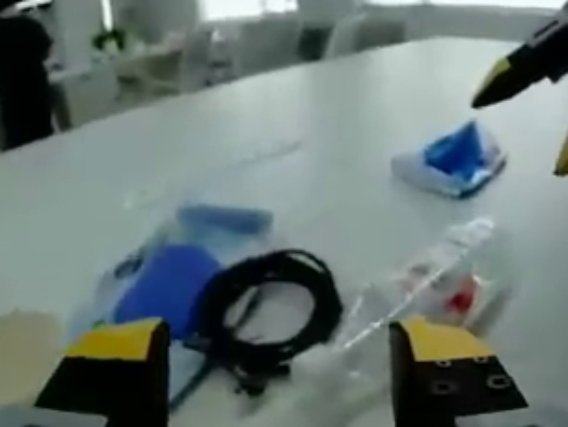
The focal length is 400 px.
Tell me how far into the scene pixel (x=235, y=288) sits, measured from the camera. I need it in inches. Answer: 11.5 inches.
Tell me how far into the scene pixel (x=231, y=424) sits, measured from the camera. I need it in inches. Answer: 8.0 inches.
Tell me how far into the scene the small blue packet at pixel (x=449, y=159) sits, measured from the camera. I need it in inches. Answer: 16.6 inches.
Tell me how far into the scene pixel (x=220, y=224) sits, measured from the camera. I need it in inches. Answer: 14.2 inches.
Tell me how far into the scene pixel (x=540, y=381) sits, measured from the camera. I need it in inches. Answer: 7.4 inches.
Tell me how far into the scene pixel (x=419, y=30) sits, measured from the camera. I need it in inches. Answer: 94.9 inches.
